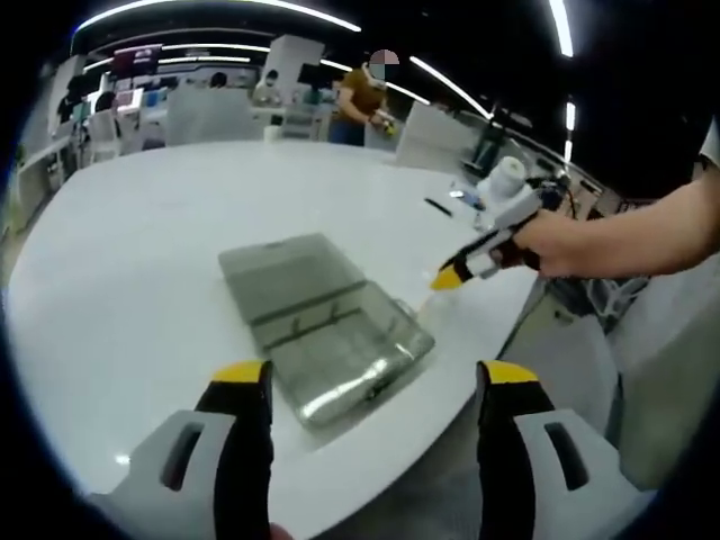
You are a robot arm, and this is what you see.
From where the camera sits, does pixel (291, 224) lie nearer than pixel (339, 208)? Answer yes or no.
yes

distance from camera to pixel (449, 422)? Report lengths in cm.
approximately 21.4 centimeters

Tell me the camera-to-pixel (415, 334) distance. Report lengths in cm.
approximately 26.0 centimeters

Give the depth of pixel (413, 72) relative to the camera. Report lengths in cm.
approximately 351.4 centimeters

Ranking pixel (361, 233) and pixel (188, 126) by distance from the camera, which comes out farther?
pixel (188, 126)

